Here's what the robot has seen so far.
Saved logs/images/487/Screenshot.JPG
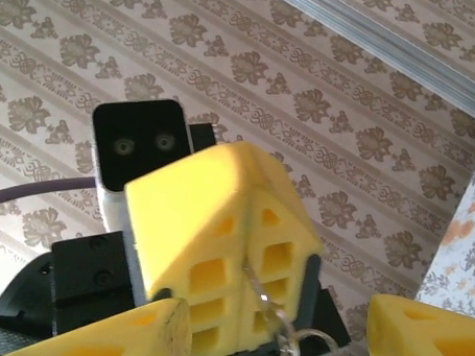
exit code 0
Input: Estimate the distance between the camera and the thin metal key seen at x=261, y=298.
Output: Around 114mm.
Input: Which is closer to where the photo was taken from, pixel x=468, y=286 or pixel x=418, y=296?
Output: Pretty sure it's pixel x=468, y=286.
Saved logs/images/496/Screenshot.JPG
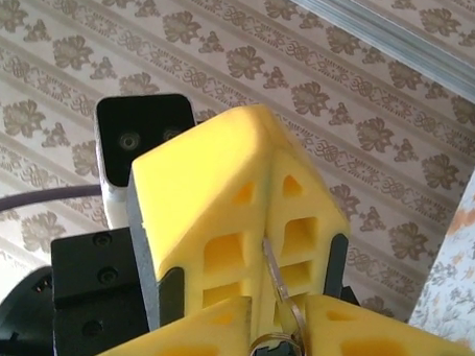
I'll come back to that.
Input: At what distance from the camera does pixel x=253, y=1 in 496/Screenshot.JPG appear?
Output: Maybe 763mm.
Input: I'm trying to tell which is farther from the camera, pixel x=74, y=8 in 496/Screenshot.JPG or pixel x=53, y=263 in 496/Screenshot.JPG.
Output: Pixel x=74, y=8 in 496/Screenshot.JPG is the farther one.
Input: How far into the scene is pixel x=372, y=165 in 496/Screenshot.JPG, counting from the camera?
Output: 715mm or so.
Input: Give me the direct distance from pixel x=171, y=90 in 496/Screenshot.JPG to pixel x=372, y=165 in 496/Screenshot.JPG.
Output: My estimate is 383mm.
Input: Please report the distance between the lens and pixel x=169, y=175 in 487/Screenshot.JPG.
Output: Approximately 111mm.
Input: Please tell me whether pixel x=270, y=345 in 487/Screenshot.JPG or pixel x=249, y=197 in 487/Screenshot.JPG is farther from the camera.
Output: Pixel x=270, y=345 in 487/Screenshot.JPG is the farther one.
